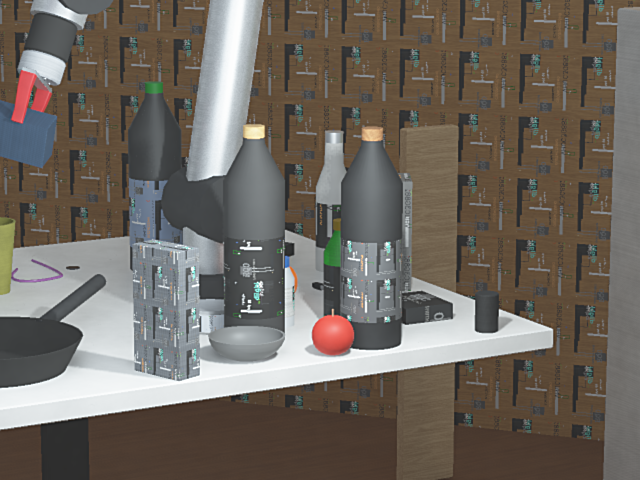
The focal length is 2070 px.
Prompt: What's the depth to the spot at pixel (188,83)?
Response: around 571 cm

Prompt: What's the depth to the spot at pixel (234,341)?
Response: around 292 cm

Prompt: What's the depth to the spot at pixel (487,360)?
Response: around 556 cm

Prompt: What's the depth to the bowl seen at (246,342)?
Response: around 293 cm

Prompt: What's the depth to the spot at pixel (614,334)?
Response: around 496 cm

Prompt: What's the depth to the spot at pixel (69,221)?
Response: around 592 cm

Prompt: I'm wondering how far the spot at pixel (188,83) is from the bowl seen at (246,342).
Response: around 285 cm

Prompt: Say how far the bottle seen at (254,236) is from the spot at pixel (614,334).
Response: around 221 cm

